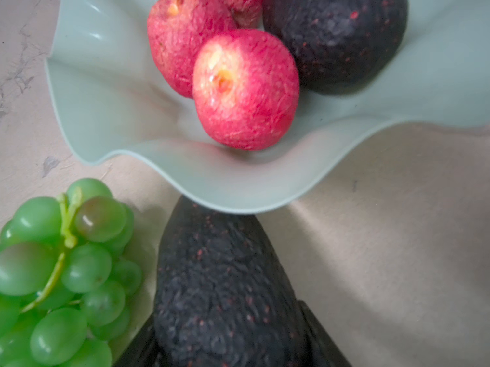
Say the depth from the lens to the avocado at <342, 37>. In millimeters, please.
That's 98 mm.
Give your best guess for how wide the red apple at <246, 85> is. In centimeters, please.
Maybe 5.1 cm.
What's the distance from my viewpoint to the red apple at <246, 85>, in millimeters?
95 mm from the camera.
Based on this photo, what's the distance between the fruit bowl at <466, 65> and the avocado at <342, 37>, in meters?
It comes to 0.045 m.
